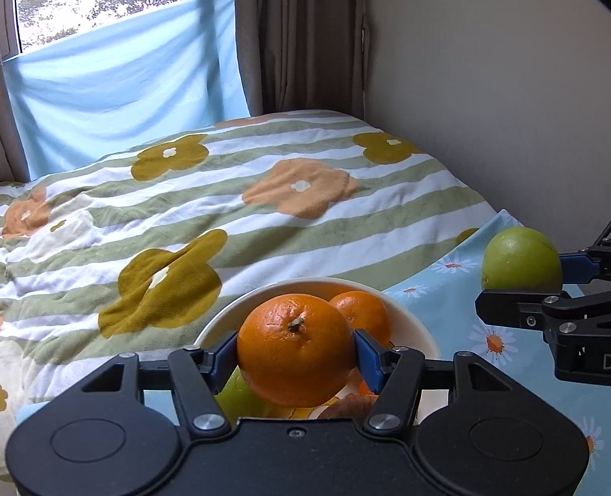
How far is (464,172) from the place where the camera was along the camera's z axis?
90.4 cm

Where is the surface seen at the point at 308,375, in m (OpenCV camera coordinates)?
(0.002, 0.051, 0.112)

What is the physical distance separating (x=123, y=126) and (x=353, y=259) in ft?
3.895

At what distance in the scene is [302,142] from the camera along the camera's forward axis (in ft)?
3.038

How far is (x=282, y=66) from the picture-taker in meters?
1.117

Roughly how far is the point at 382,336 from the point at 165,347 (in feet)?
1.150

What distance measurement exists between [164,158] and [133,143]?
498mm

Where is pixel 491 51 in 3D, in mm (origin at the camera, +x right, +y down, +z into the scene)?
(551, -594, 604)

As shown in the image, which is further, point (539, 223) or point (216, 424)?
point (539, 223)

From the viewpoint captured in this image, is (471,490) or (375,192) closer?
(471,490)

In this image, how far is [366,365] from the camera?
110 millimetres

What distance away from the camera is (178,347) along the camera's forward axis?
0.412m

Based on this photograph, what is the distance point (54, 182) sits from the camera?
2.442 ft

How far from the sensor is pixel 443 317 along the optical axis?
266mm

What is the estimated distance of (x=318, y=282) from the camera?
0.822ft

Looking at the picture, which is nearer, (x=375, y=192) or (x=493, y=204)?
(x=375, y=192)

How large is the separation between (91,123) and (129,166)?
51.5 centimetres

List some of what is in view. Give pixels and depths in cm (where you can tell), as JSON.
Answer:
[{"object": "white bowl", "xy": [237, 315]}, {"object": "pale blue daisy-print cloth", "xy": [453, 287], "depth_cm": 29.3}, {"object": "smaller orange", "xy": [363, 311], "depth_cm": 21.3}]
